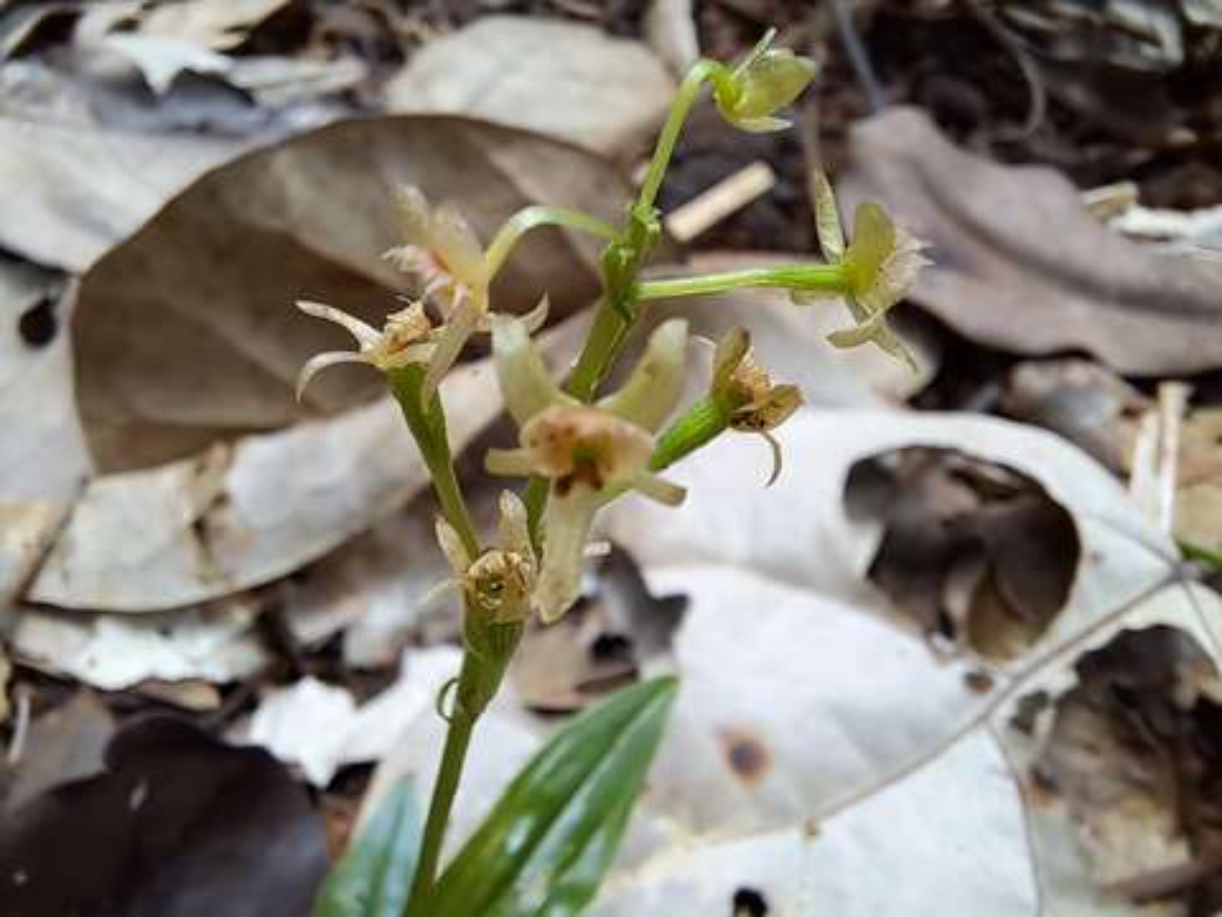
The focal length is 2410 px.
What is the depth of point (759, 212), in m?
0.34
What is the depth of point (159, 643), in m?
0.29
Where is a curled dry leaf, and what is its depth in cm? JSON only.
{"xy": [253, 503], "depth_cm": 29.1}
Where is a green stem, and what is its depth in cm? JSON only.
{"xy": [749, 281], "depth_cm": 19.3}
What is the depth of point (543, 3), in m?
0.38
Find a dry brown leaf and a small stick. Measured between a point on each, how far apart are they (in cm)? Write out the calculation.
Dry brown leaf: at (299, 250), depth ≈ 28.7 cm
Small stick: at (1169, 449), depth ≈ 30.8 cm
Offset across the image ≈ 11.1 cm
Depth offset = 30.8 - 28.7 = 2.1 cm
Straight-line distance = √(offset across the image² + depth offset²) = √(11.1² + 2.1²) = 11.3 cm
